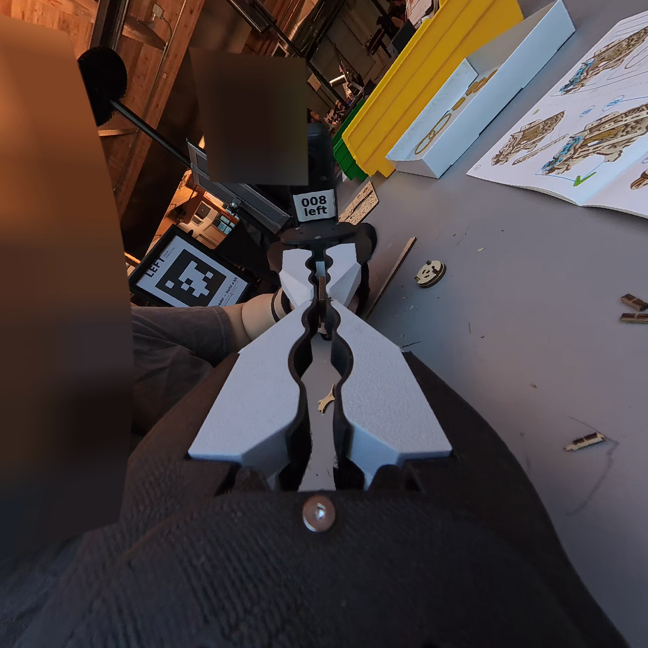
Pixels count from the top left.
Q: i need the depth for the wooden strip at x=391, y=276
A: I'd estimate 287 millimetres.
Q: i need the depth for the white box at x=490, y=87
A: I'd estimate 285 millimetres.
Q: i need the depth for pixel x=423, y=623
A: I'd estimate 39 millimetres.
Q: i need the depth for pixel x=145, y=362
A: I'd estimate 351 millimetres.
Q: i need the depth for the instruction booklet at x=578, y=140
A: I'd estimate 177 millimetres.
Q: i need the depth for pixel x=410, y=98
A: I'd estimate 438 millimetres.
